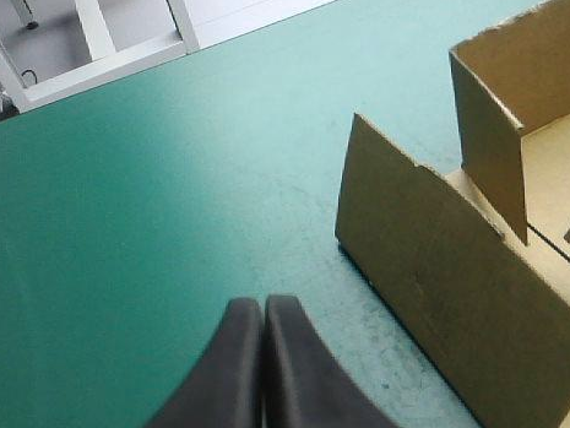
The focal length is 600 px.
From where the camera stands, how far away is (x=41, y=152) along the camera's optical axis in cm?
54.6

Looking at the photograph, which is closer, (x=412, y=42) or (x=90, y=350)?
(x=90, y=350)

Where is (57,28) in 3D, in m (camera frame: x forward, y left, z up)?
(2.550, 0.983, 0.800)

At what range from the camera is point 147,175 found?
0.495 meters

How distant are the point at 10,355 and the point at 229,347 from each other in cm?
35.4

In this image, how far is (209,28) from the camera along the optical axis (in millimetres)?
2198

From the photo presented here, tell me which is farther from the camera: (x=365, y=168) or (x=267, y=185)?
(x=267, y=185)

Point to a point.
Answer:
[264, 308]

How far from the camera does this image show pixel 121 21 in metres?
2.418

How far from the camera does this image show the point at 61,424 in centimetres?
35.6

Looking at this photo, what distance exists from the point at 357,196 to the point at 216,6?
6.930 feet

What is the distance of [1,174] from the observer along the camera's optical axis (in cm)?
53.6

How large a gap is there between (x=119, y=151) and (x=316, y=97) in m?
0.179

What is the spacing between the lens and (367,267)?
37.8 cm

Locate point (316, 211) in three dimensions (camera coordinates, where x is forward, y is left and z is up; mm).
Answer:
(432, -23, 2)

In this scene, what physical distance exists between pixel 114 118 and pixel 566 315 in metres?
0.434

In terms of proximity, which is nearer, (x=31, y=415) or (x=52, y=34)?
(x=31, y=415)

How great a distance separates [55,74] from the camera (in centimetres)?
227.4
